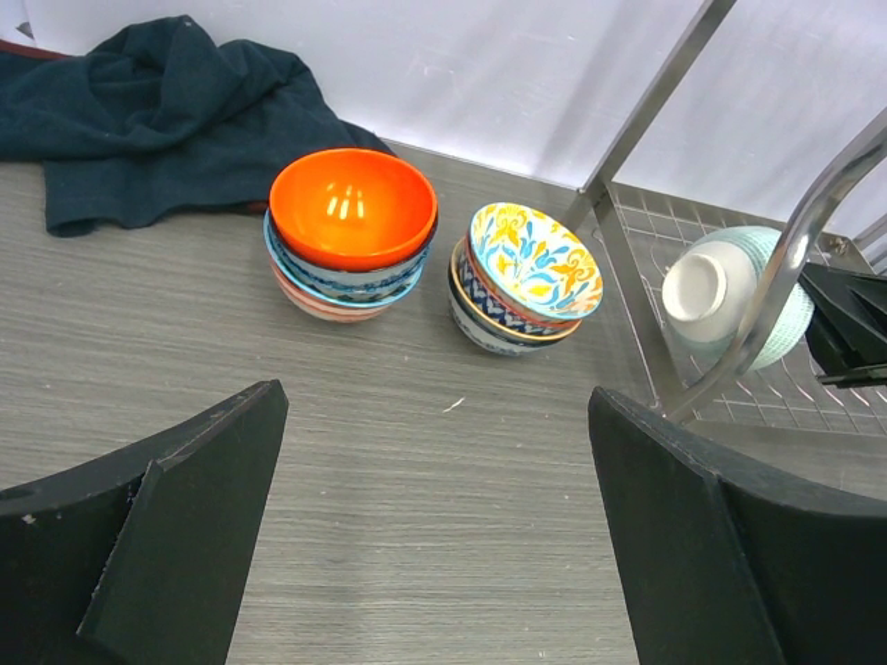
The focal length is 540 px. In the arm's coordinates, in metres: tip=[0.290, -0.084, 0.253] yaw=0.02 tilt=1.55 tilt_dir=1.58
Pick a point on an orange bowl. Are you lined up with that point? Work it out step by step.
Orange bowl: pixel (352, 208)
Spot straight below the gripper: (314, 596)
Error right in the picture ≈ -0.021 m (measured parallel to the ground, though from here the point appears right of the landing spot)
Error up in the picture ≈ 0.240 m
Picture right, in the arm's axes = (cos(yaw), sin(yaw)) = (cos(0.02), sin(0.02)) = (1.000, 0.020)
Picture up, in the arm's axes = (-sin(yaw), cos(yaw)) = (-0.020, 1.000)
Move = error right × picture right + error up × picture up = -0.021 × (1.000, 0.020) + 0.240 × (-0.020, 1.000) = (-0.026, 0.240) m
New position = tip + move = (0.290, -0.084) + (-0.026, 0.240) = (0.264, 0.156) m
Length of the move = √((-0.026)² + 0.240²) = 0.241 m
Lined up (within 0.02 m)? 0.241 ≥ 0.02, so no
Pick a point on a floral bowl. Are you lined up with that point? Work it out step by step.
Floral bowl: pixel (537, 263)
Spot straight below the gripper: (314, 596)
Error right in the picture ≈ 0.146 m
Error up in the picture ≈ 0.269 m
Picture right, in the arm's axes = (cos(yaw), sin(yaw)) = (cos(0.02), sin(0.02)) = (1.000, 0.020)
Picture up, in the arm's axes = (-sin(yaw), cos(yaw)) = (-0.020, 1.000)
Move = error right × picture right + error up × picture up = 0.146 × (1.000, 0.020) + 0.269 × (-0.020, 1.000) = (0.141, 0.272) m
New position = tip + move = (0.290, -0.084) + (0.141, 0.272) = (0.431, 0.188) m
Length of the move = √(0.141² + 0.272²) = 0.306 m
Lined up (within 0.02 m)? 0.306 ≥ 0.02, so no
